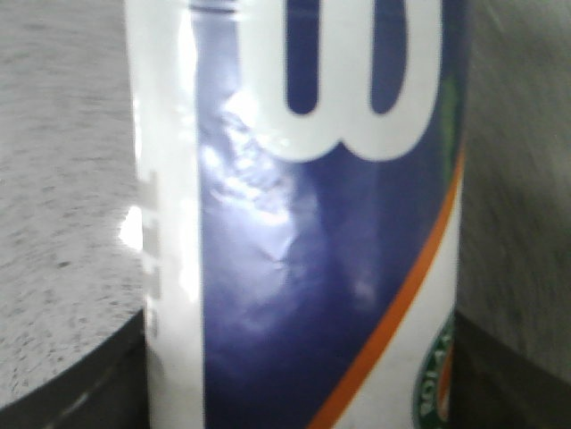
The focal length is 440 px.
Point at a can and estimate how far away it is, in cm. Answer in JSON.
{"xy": [298, 151], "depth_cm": 7.0}
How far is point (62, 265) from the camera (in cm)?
21.4
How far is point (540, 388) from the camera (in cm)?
6.9
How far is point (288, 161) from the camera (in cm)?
7.0
